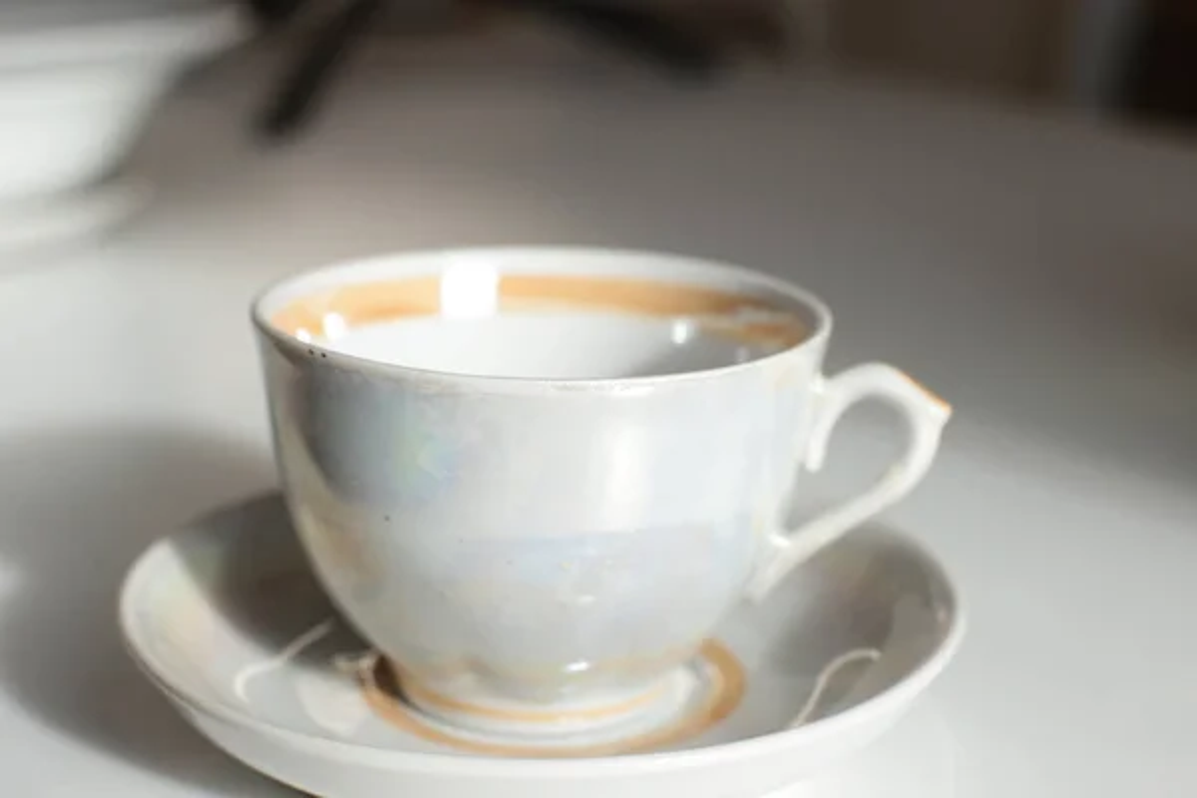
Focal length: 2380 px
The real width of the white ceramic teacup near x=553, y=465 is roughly 0.104 m.
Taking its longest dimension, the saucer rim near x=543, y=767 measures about 0.113 m.
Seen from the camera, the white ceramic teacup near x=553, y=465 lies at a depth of 0.365 m.
